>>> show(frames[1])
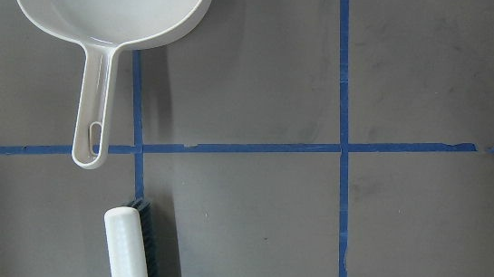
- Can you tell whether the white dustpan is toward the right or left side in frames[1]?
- left
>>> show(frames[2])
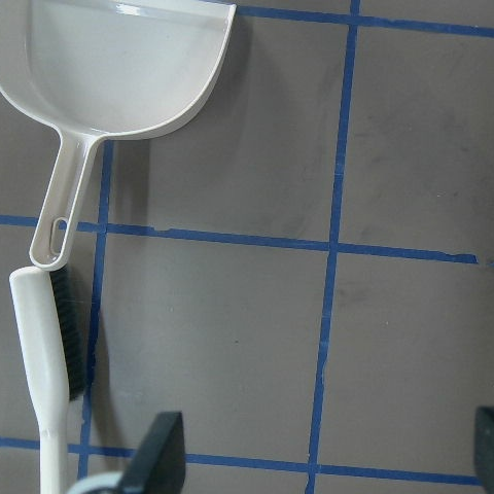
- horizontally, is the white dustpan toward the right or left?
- left
